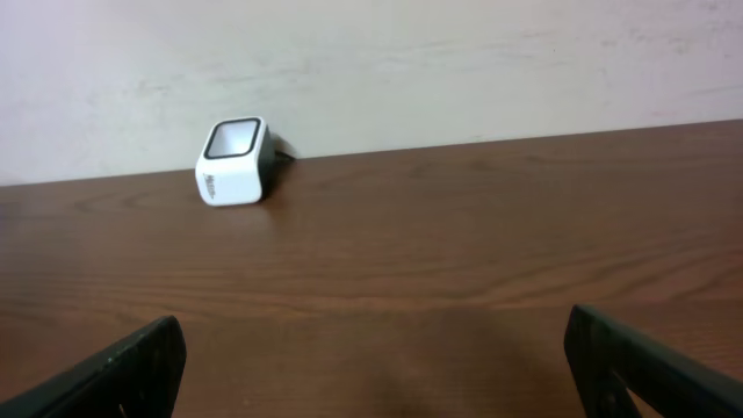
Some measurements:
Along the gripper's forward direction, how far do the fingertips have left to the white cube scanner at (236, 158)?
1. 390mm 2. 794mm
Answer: 1
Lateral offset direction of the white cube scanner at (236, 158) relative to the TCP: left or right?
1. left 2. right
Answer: 1
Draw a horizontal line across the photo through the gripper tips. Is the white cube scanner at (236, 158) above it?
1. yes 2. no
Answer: 1
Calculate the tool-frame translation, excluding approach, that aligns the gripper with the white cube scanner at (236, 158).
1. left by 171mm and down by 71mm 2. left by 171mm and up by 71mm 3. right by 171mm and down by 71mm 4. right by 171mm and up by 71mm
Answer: 1
